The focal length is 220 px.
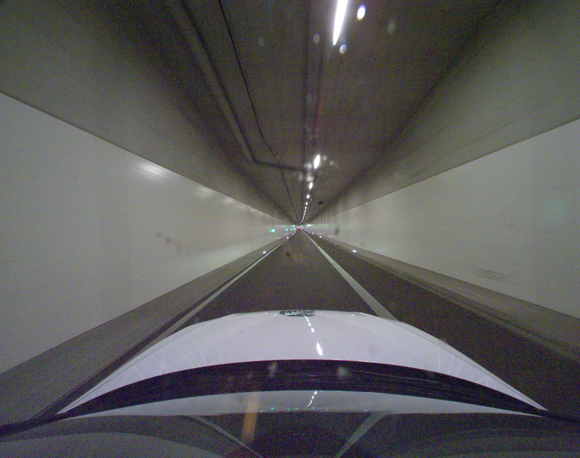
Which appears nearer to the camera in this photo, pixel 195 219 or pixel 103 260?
pixel 103 260

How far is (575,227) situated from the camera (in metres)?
3.37

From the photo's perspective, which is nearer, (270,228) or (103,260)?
(103,260)

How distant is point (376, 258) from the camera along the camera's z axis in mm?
10419

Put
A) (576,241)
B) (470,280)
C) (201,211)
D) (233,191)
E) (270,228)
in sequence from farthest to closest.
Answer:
(270,228), (233,191), (201,211), (470,280), (576,241)

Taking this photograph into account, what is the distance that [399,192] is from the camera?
30.0ft

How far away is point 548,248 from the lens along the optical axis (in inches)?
148

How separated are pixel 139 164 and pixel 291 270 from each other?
548cm

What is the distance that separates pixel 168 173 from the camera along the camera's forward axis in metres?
5.47

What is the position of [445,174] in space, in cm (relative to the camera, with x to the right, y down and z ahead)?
(436, -151, 626)

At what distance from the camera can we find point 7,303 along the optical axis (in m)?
2.39

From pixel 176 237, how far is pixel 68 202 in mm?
2710

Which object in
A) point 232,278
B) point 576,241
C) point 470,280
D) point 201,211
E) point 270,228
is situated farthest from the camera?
point 270,228

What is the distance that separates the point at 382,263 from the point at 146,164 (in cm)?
861

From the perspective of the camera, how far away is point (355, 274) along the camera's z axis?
282 inches

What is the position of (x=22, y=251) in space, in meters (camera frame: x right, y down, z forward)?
(-3.17, 0.27, 2.53)

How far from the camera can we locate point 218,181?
8.89m

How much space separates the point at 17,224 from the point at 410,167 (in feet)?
31.8

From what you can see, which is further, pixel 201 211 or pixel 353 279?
pixel 201 211

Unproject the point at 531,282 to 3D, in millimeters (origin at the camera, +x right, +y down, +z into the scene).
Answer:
(4407, 1005, 4022)

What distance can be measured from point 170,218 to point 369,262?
7.84 meters

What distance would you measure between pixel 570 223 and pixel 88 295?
7562mm

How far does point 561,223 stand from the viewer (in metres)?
3.54
